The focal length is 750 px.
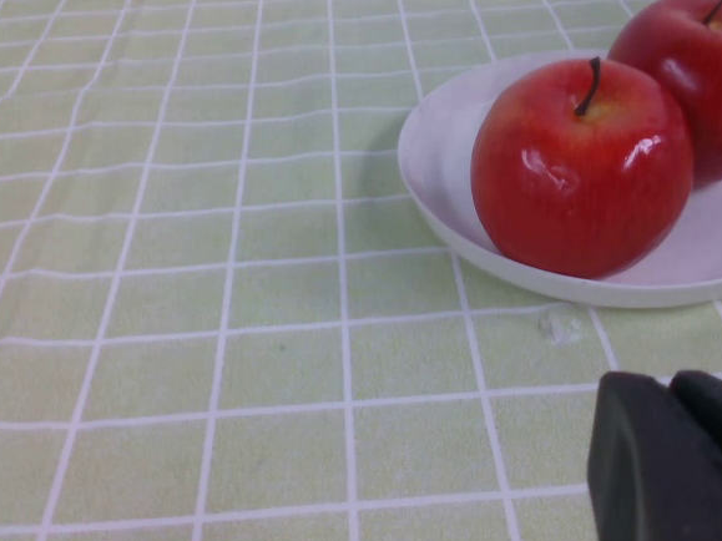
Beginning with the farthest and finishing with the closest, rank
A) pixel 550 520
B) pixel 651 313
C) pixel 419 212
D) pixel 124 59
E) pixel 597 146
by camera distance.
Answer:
pixel 124 59
pixel 419 212
pixel 651 313
pixel 597 146
pixel 550 520

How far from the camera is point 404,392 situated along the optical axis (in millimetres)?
273

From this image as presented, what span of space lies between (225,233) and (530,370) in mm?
154

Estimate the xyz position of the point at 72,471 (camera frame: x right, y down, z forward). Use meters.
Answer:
(-0.097, 0.068, 0.258)

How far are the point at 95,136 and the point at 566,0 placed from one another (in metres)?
0.317

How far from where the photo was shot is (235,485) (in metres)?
0.249

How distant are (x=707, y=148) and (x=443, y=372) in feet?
0.466

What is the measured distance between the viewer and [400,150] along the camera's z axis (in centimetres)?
35.7

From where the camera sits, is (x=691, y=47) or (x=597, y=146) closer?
(x=597, y=146)

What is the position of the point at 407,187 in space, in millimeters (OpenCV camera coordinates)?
(20, -37, 333)

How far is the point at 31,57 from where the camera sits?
500mm

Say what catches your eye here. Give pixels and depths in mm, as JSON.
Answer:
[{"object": "apples", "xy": [582, 166], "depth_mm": 258}]

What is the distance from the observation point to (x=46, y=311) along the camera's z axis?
31.7cm

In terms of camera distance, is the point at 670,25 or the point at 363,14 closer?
the point at 670,25

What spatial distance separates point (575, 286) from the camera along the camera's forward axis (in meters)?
0.283

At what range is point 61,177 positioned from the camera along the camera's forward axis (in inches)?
15.38

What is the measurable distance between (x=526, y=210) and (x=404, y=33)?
258 millimetres

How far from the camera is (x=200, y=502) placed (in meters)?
0.246
